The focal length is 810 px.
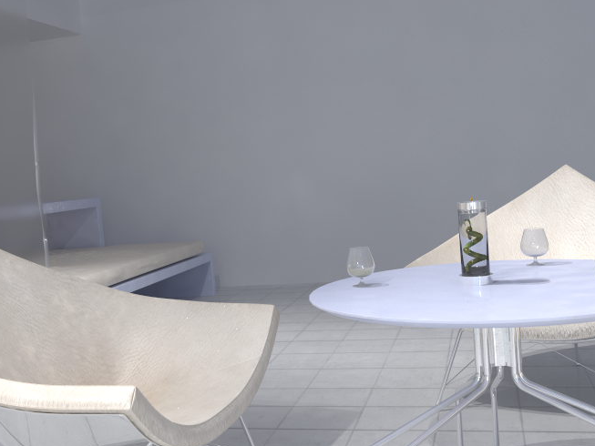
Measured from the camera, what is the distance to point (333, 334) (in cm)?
401

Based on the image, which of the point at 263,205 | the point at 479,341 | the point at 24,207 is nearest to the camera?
the point at 479,341

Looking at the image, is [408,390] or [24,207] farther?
[24,207]

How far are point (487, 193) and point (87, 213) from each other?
9.17ft

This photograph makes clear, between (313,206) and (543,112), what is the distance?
1655mm

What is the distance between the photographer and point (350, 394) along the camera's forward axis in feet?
9.62

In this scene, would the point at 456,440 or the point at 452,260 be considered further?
the point at 452,260

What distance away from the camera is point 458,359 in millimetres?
3346

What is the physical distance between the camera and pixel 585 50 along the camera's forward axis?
17.6 feet

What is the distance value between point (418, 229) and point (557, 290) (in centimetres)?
403

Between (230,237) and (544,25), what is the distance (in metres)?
2.58

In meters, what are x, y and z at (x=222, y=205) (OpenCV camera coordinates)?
(-0.56, -0.13, 5.99)

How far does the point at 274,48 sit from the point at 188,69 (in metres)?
0.67

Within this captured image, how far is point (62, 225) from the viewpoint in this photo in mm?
5772

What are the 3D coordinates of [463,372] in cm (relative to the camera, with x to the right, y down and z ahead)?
(63, 57, 313)

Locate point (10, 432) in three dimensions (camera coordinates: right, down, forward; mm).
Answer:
(-565, 414, 1549)

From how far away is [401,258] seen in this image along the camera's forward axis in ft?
18.8

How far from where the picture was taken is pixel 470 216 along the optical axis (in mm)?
1822

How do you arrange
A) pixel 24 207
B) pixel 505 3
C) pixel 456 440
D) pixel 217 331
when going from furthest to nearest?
pixel 505 3
pixel 24 207
pixel 456 440
pixel 217 331

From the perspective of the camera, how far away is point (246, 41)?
5851 mm

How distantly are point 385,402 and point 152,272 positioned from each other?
2212mm

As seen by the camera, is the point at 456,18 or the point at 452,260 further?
the point at 456,18

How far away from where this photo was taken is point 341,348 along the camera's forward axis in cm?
369
